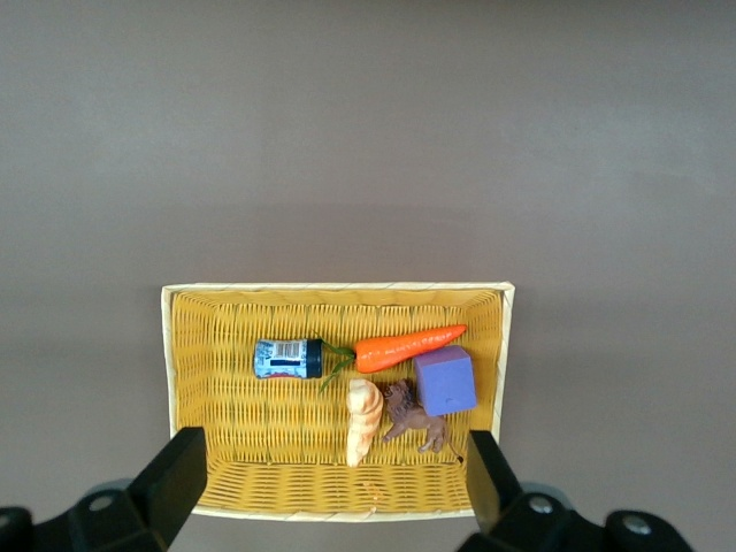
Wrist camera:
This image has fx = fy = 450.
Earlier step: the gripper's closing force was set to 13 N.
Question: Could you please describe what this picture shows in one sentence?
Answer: A robot gripper is above a yellow woven basket on a plain grey surface, with several small items inside, including a carrot, a purple block and a toy animal.

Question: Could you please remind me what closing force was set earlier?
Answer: 13 N

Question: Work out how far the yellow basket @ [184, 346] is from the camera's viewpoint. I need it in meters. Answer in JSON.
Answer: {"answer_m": 0.51}

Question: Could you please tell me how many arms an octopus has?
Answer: Eight

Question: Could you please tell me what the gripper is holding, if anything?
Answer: Nothing; it is empty.

